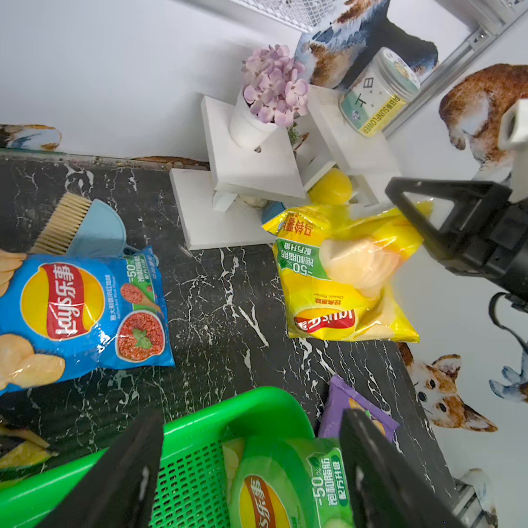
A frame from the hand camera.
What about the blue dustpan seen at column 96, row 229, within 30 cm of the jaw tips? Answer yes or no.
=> no
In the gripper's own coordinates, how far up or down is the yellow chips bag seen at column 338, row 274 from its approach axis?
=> down by 5.6 cm
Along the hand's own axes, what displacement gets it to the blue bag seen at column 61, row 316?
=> left by 20.1 cm, then down by 10.2 cm, then forward by 18.7 cm
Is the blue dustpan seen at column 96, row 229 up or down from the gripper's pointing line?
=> down
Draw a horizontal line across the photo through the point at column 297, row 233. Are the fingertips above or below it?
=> below
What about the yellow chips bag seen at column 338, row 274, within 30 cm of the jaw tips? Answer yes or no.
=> yes
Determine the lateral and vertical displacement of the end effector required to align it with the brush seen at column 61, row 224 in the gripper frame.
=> left by 27.0 cm, then down by 6.0 cm
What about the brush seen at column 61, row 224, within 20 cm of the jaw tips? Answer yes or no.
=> no
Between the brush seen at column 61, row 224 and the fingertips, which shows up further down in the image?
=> the fingertips
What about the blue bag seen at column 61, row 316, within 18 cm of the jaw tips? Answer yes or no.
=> no
